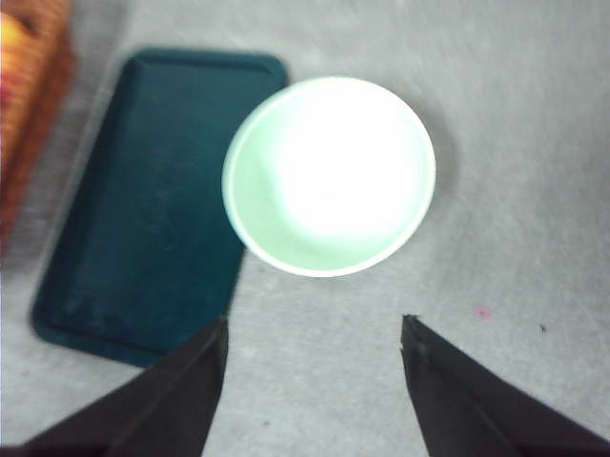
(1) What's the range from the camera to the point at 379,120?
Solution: 0.313 meters
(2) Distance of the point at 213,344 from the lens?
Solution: 0.108 meters
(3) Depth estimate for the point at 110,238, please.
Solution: 0.353 meters
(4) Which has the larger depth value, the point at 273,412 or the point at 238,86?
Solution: the point at 238,86
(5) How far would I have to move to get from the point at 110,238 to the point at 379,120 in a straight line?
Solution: 0.234 meters
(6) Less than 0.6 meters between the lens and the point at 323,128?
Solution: yes
